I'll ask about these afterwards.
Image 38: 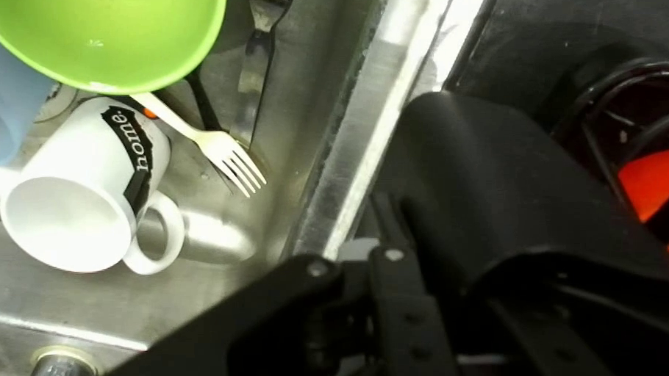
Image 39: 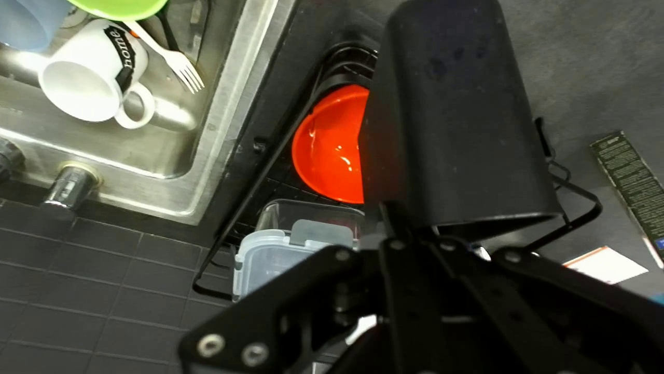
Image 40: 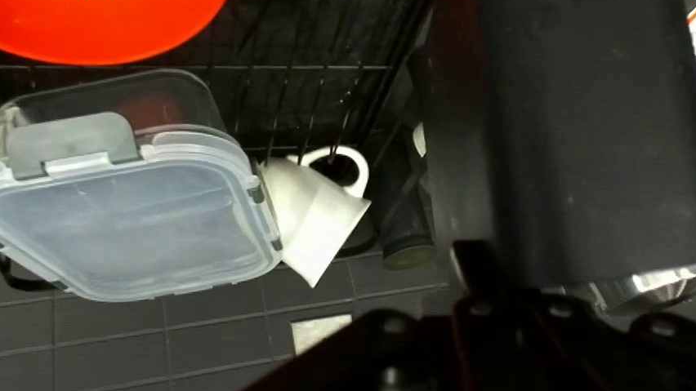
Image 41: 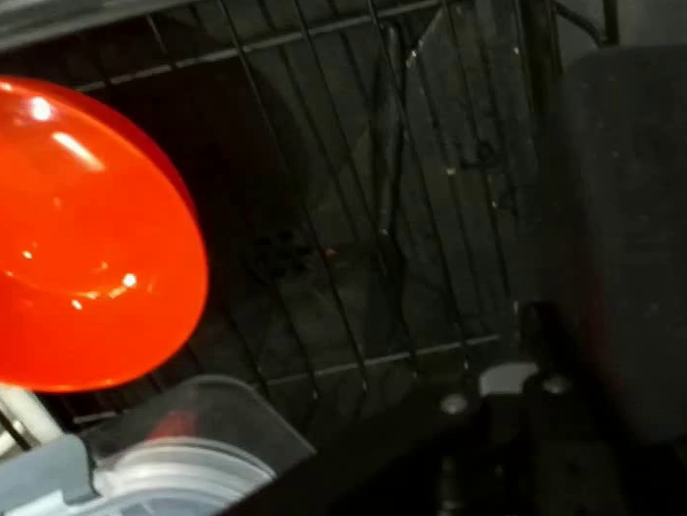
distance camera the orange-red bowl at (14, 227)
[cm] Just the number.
33.2

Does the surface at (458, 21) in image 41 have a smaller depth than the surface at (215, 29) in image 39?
Yes

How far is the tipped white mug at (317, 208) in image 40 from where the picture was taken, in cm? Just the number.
49.6

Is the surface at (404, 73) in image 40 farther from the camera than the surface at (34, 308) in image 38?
Yes

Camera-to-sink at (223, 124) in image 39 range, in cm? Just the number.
44.6

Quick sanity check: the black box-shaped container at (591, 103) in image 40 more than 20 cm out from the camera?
No

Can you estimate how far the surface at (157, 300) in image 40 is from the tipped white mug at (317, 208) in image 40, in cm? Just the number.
21.4

